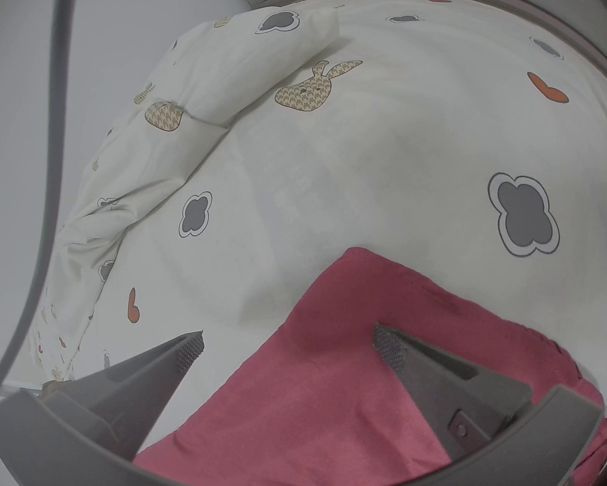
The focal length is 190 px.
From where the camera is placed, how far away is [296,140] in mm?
134

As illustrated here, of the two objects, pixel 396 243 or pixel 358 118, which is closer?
pixel 396 243

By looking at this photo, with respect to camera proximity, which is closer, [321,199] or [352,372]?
[352,372]

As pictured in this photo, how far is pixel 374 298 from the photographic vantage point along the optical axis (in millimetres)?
85

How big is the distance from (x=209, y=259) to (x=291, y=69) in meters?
0.191

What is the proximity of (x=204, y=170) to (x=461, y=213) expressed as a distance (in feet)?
0.681

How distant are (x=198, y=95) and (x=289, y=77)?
0.094 meters

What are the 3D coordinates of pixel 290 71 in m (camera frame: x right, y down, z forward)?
(-0.010, -0.167, 0.151)

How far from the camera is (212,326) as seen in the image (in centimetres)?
11.8

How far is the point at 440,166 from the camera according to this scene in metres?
0.090

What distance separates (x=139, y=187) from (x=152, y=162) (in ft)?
0.126

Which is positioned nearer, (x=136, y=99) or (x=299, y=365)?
(x=299, y=365)

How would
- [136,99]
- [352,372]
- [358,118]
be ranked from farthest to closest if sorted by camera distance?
1. [136,99]
2. [358,118]
3. [352,372]

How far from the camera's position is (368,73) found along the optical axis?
0.417 ft

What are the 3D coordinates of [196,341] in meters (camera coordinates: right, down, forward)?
(-0.053, 0.050, 0.083)

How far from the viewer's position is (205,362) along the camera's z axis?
11.3cm

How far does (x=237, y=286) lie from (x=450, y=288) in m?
0.117

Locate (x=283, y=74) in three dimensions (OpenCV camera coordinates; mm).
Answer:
(-17, -162, 149)

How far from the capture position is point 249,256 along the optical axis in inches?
4.78

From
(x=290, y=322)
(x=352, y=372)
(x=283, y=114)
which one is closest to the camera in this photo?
(x=352, y=372)

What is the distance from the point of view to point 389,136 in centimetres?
10.6

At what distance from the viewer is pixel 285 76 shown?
15.5cm

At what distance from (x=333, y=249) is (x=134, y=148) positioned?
0.219 metres
